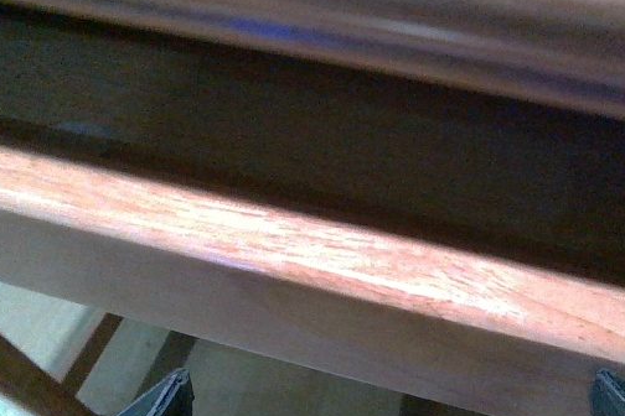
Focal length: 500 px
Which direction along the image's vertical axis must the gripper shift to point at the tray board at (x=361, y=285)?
up
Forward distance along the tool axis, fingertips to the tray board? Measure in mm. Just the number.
14
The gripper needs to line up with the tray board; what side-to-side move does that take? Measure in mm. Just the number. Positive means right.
-5
